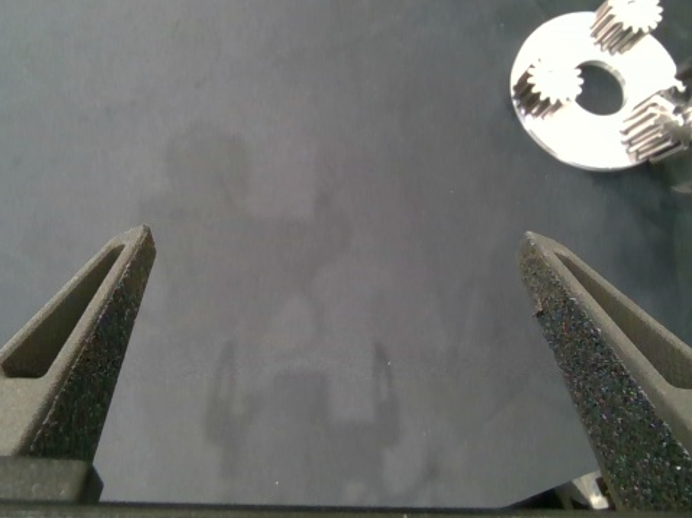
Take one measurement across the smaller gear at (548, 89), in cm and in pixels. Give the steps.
True span ≈ 3.6 cm
Opposite edges: (534, 64), (559, 106)
Apparent span = √((559 − 534)² + (106 − 64)²) = 49 px
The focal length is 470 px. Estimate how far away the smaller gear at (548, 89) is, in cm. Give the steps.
Depth = focal length × true span ÷ apparent span = 470 × 3.6 ÷ 49 = 34.5 cm
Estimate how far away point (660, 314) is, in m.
0.335
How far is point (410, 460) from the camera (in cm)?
30.5
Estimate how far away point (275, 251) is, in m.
0.328
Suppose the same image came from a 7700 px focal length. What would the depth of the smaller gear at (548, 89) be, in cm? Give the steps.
Depth = focal length × true span ÷ apparent span = 7700 × 3.6 ÷ 49 = 565.7 cm
